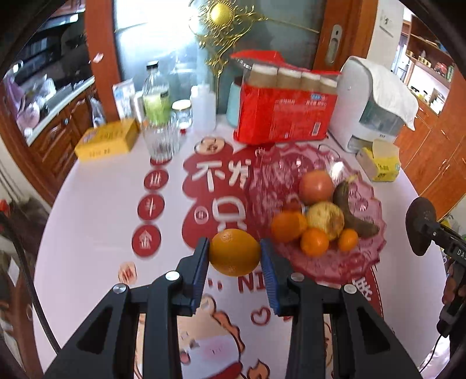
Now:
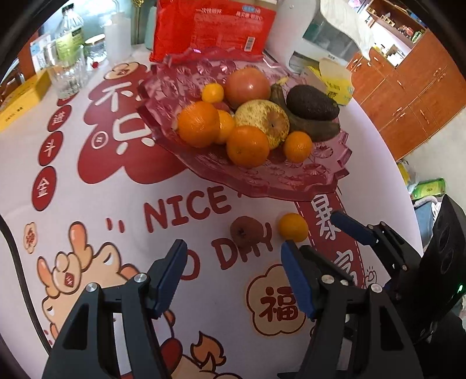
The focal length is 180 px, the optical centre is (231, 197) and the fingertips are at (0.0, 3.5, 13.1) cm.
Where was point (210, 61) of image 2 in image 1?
[289, 158]
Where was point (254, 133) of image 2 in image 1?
[320, 235]
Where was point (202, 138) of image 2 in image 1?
[287, 237]
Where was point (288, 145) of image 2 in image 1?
[341, 240]
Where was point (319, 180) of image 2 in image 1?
[357, 267]
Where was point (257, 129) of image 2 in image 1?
[322, 231]
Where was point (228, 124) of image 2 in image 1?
[303, 225]
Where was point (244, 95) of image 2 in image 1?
[315, 196]
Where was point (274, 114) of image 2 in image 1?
[334, 217]
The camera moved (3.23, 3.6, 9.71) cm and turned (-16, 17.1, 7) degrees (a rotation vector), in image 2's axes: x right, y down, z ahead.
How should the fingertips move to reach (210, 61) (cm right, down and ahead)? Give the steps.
In image 1: (289, 158)
Lens distortion: too large to triangulate
Depth by eye ≈ 22.3 cm
Right of the camera ≈ -3.4 cm
Down from the camera ≈ -21.6 cm
From the fingertips = (right, down, depth) − fingertips = (-3.4, -21.6, 22.3) − (0.0, 3.5, 13.1) = (-3.4, -25.1, 9.2) cm
Is that point where the fingertips would close? no
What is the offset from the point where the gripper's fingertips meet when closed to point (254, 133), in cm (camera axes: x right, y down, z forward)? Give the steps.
In image 1: (320, 235)
Lens distortion: too large to triangulate
Depth by eye ≈ 16.9 cm
Right of the camera ≈ 2.3 cm
Down from the camera ≈ -6.4 cm
From the fingertips = (right, down, depth) − fingertips = (2.3, -6.4, 16.9) − (0.0, 3.5, 13.1) = (2.3, -9.9, 3.8) cm
Is that point where the fingertips would close? no
